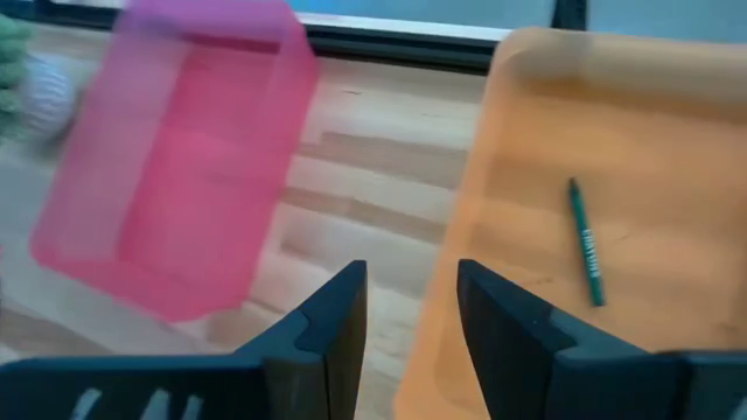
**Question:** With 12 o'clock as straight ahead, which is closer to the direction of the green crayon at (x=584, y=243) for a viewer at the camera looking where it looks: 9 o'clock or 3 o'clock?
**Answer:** 3 o'clock

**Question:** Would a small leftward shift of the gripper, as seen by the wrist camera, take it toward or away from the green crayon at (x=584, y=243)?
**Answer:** away from

